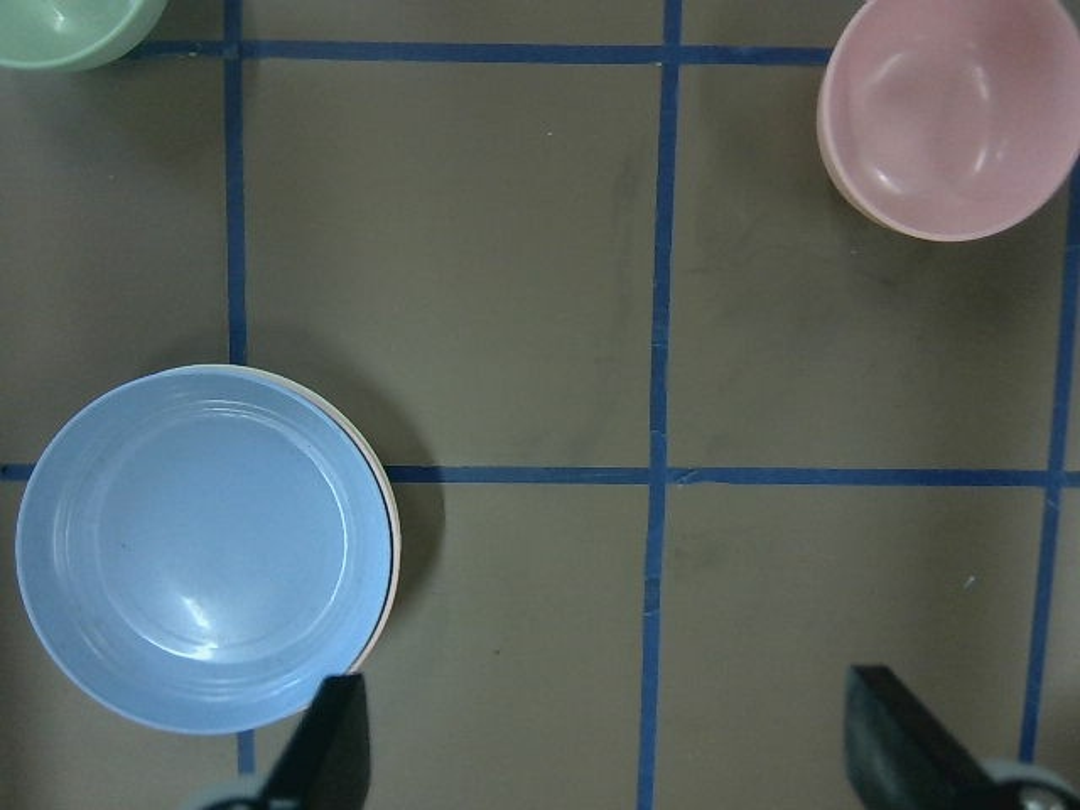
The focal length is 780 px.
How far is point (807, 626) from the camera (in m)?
0.477
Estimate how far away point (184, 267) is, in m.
0.450
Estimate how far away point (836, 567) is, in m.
0.472
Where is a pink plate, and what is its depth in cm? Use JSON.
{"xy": [950, 100], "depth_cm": 43.6}
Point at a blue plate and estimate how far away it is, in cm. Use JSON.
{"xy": [208, 527], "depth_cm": 46.2}
